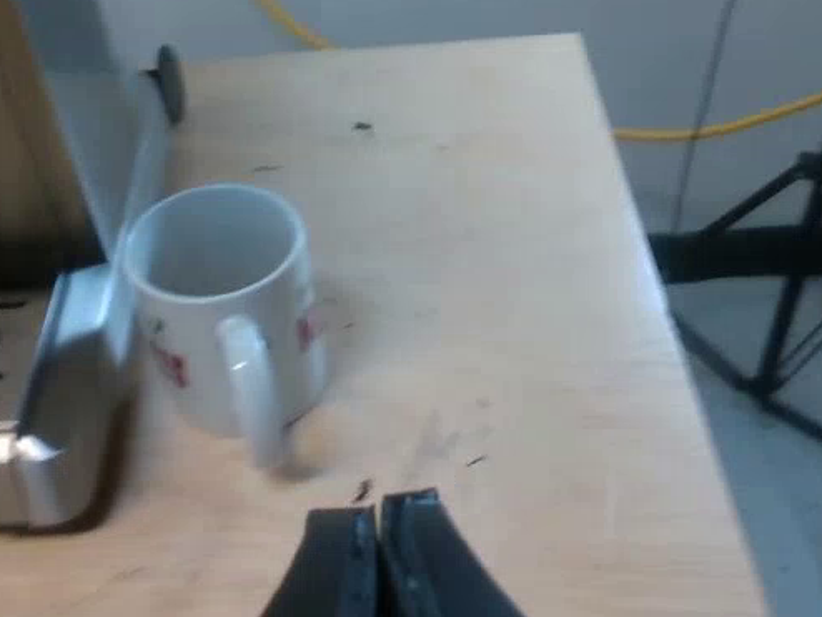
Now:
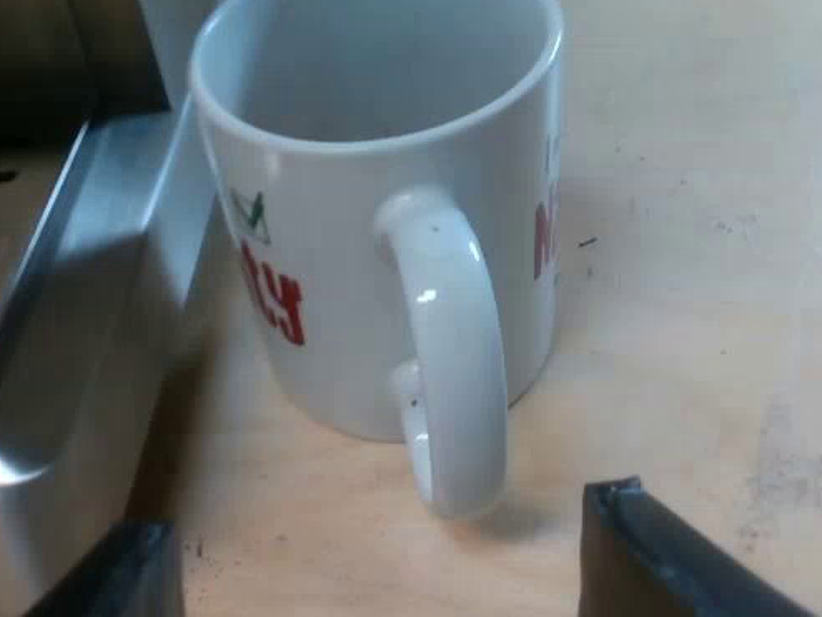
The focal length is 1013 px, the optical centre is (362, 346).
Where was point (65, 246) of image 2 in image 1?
[58, 341]
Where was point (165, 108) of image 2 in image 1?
[103, 261]
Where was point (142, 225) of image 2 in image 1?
[97, 328]
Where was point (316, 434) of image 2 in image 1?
[196, 436]
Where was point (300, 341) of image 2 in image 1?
[184, 386]
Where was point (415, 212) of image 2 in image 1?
[233, 327]
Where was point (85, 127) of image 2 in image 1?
[60, 276]
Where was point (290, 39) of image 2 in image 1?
[175, 231]
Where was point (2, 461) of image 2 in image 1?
[40, 448]
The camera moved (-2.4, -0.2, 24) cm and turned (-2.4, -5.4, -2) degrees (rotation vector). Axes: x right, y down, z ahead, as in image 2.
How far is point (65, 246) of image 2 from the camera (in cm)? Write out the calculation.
In image 1: (58, 341)
Lens distortion: small
With the camera's turn undone = (58, 341) rotated by (2.4, 5.4, 2) degrees = (160, 290)
Parallax in x = 160 - 65 = 95 px
Pixels from centre = 160 - 362 = -202 px
Depth = (focal length × move right - pixels from centre × move ahead) / parallax = (1013 × (-2.4) - (-202) × 24) / 95 = (-2431.2 - (-4848)) / 95 = 2416.8 / 95 = 25.4 cm
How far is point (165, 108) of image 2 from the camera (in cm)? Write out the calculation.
In image 1: (103, 261)
Lens distortion: small
With the camera's turn undone = (103, 261) rotated by (2.4, 5.4, 2) degrees = (205, 213)
Parallax in y = 213 - 108 = 105 px
Pixels from centre = 213 - 346 = -133 px
Depth = (focal length × move down - pixels from centre × move ahead) / parallax = (1013 × (-0.2) - (-133) × 24) / 105 = (-202.6 - (-3192)) / 105 = 2989.4 / 105 = 28.5 cm
